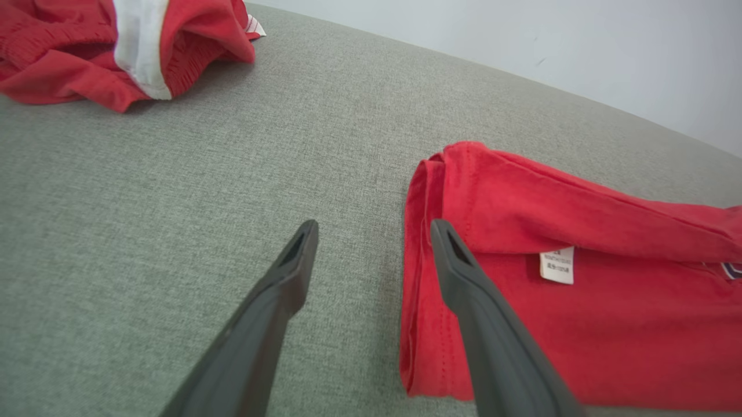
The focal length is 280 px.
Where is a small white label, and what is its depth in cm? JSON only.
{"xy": [556, 265], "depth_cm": 13.8}
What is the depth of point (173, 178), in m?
0.142
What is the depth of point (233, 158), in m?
0.156
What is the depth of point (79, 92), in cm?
14.2
